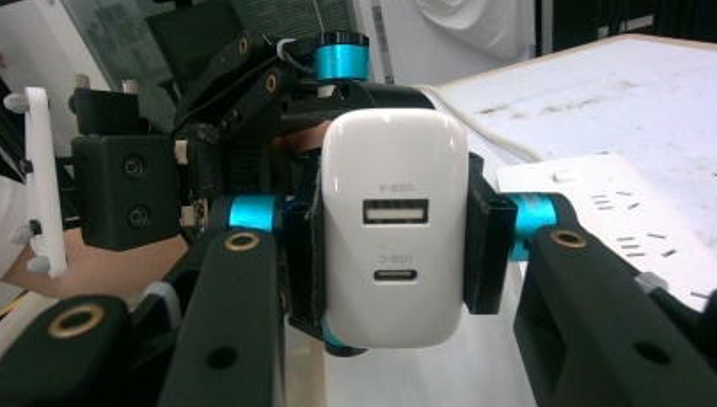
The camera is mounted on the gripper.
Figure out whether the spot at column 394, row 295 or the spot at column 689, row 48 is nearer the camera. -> spot at column 394, row 295
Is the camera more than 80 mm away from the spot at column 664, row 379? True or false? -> false
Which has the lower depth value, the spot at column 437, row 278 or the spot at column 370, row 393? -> spot at column 437, row 278
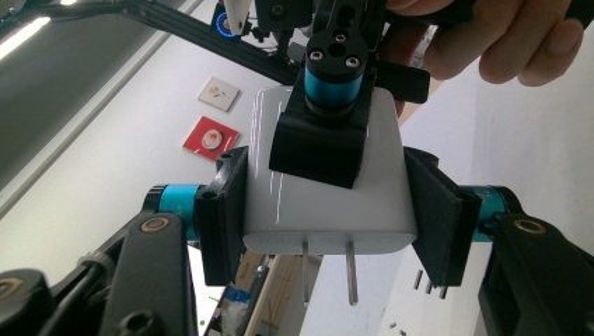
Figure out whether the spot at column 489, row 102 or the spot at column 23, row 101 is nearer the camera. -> spot at column 489, row 102
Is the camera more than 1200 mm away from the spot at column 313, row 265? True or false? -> true
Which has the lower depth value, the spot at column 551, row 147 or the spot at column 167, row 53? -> spot at column 551, row 147
